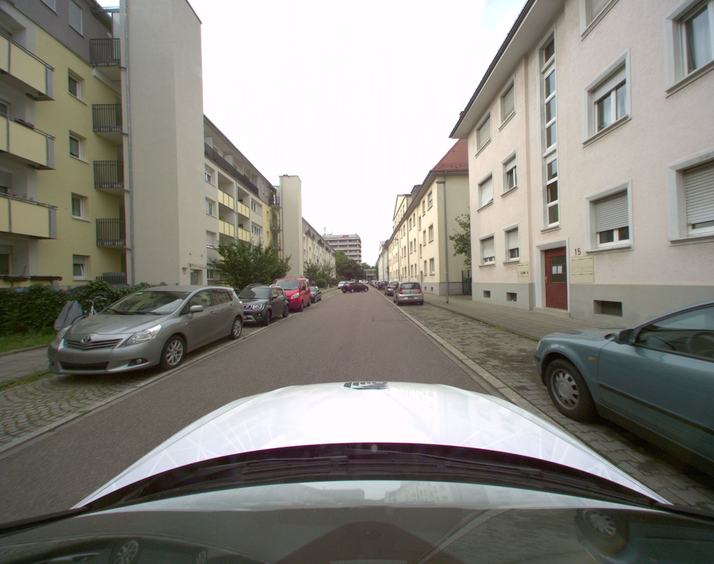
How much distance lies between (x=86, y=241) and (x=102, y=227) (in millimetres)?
1063

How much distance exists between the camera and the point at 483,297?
47.6ft

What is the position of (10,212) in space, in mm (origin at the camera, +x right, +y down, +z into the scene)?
(-12194, -2338, 9260)

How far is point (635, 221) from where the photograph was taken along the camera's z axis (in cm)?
633

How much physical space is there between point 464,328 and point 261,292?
935 cm

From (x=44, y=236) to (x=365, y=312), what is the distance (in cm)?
1325

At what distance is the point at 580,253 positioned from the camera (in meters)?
7.91

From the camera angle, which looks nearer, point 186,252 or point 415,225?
point 186,252

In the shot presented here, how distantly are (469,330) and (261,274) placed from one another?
18893 millimetres

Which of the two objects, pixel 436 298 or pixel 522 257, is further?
pixel 436 298

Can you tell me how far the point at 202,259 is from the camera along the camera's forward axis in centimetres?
1491

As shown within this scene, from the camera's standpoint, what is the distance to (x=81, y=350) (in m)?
4.40

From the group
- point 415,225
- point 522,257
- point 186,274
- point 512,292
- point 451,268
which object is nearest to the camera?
point 522,257

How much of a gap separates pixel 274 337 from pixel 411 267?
99.2 feet

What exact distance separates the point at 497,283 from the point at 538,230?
3.47m

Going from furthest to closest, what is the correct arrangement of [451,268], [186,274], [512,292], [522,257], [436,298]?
[451,268] → [436,298] → [186,274] → [512,292] → [522,257]

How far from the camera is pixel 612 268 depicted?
6.95 m

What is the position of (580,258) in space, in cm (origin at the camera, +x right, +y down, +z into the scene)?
(649, -65, 794)

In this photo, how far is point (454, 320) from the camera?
9776mm

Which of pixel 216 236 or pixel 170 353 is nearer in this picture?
pixel 170 353

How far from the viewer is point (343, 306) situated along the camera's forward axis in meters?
16.4

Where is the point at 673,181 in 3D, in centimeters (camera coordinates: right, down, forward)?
(650, -205, 558)

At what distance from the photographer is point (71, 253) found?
39.1 feet
